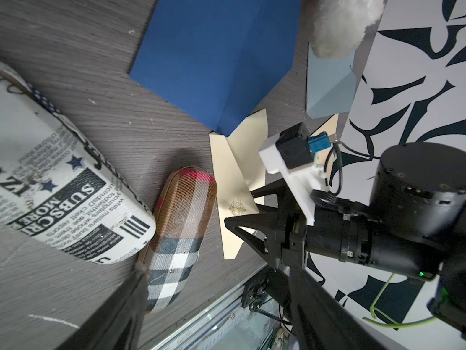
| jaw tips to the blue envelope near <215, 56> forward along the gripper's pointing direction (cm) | 16.5 |
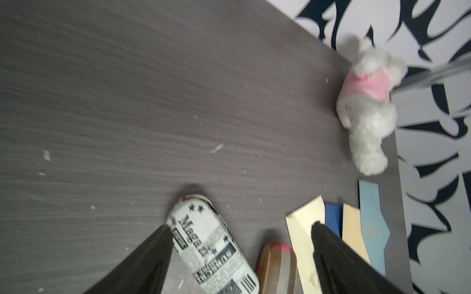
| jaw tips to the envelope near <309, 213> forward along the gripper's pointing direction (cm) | 17.2 |
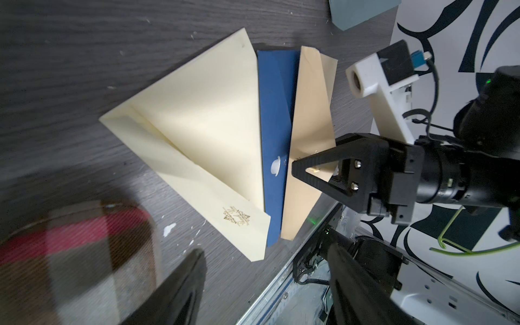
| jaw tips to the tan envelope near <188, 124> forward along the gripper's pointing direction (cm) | 5.5 |
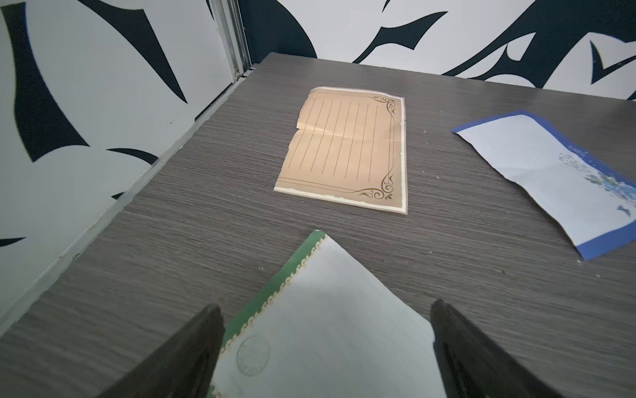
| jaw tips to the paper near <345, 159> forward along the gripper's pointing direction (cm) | 16.4 |
